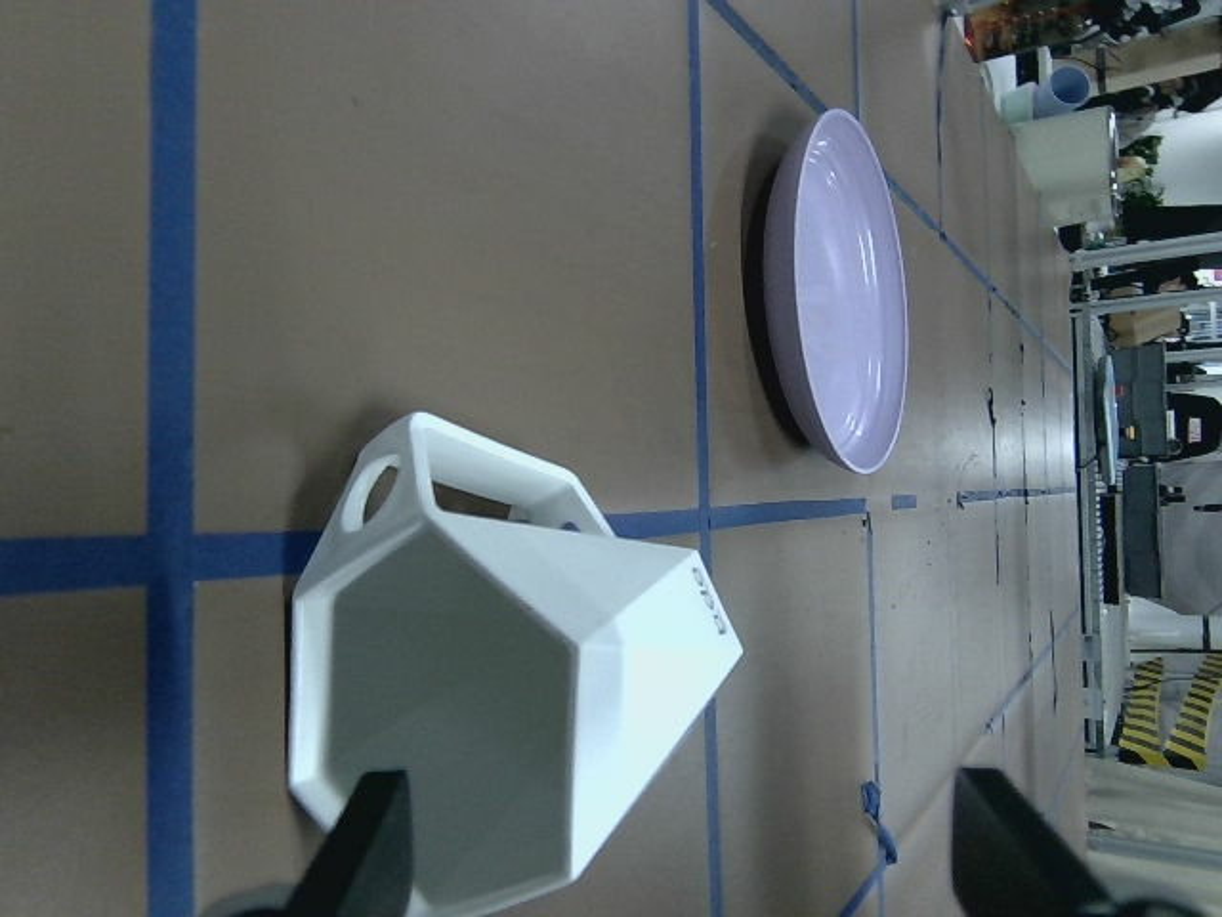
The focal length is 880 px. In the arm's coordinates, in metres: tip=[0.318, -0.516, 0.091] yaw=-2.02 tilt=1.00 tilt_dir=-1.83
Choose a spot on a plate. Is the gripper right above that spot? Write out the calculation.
Plate: pixel (833, 262)
Spot straight below the gripper: (599, 764)
Error right in the picture ≈ 0.357 m
Error up in the picture ≈ 0.193 m
Picture right, in the arm's axes = (cos(yaw), sin(yaw)) = (cos(-2.02), sin(-2.02)) = (-0.434, -0.901)
Picture up, in the arm's axes = (-sin(yaw), cos(yaw)) = (0.901, -0.434)
Move = error right × picture right + error up × picture up = 0.357 × (-0.434, -0.901) + 0.193 × (0.901, -0.434) = (0.019, -0.405) m
Target = tip + move = (0.318, -0.516) + (0.019, -0.405) = (0.337, -0.921) m
Distance to move = √(0.019² + (-0.405)²) = 0.405 m
Lined up (within 0.02 m)? 0.405 ≥ 0.02, so no
